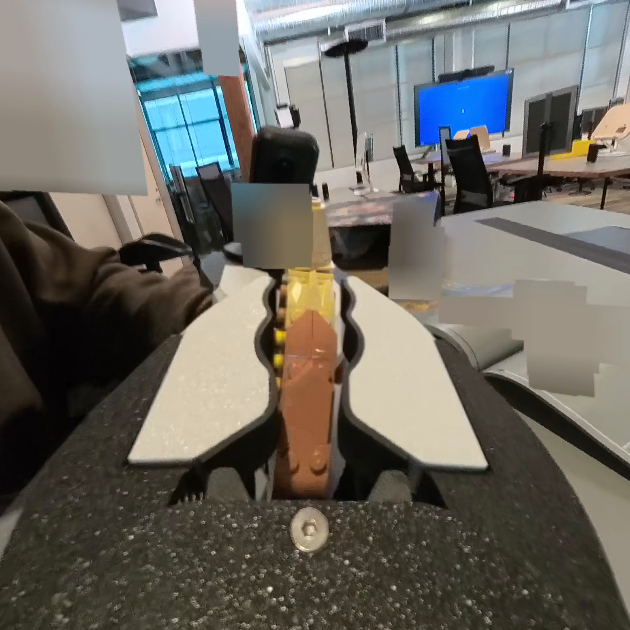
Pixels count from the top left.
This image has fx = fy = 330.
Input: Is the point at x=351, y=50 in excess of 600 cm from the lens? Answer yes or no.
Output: no
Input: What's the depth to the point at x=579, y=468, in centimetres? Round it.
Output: roughly 18 cm
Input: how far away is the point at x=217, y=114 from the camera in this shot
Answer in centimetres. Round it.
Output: roughly 483 cm
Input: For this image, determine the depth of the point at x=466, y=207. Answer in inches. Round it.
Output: roughly 95 in
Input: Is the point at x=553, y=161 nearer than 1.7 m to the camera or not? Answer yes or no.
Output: no
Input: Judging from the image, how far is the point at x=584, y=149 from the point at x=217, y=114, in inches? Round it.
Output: roughly 182 in
